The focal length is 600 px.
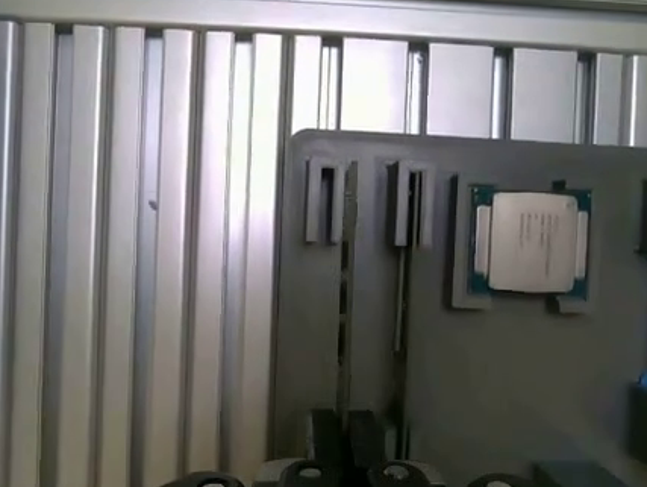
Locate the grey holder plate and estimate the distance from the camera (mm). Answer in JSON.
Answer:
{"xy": [520, 378], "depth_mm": 270}

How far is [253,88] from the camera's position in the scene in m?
0.270

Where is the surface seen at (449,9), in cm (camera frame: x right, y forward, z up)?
(5.8, 27.9, 10.8)

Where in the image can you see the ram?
(344, 311)

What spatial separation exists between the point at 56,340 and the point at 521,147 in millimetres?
226

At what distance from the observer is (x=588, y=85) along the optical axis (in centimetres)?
28.7

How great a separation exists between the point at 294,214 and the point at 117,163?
3.28 inches

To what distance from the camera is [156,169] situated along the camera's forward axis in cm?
26.8

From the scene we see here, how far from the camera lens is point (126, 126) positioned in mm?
265

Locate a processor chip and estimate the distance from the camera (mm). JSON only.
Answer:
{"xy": [534, 241], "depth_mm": 257}

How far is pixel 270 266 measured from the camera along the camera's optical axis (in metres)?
0.270

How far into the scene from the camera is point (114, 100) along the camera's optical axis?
0.264 meters

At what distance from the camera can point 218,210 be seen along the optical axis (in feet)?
0.883

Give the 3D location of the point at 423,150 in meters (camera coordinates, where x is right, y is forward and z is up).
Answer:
(0.044, 0.267, 0.041)

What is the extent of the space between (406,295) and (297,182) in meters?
0.069

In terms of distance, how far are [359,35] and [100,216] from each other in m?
0.144

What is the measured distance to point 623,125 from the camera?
0.286 m
